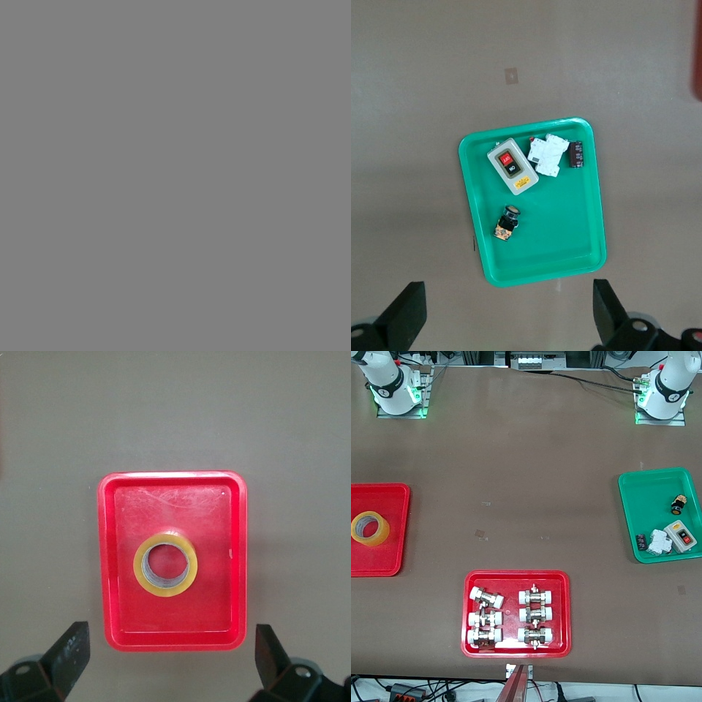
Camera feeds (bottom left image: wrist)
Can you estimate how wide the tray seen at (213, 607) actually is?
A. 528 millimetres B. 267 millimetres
B.
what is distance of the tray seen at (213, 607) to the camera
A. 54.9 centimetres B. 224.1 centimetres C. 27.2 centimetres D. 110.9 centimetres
A.
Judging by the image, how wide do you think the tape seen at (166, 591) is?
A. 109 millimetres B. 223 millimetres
A.
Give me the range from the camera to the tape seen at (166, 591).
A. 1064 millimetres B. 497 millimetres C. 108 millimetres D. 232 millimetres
B.
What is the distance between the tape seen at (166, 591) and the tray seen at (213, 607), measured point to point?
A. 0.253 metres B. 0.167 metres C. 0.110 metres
C.
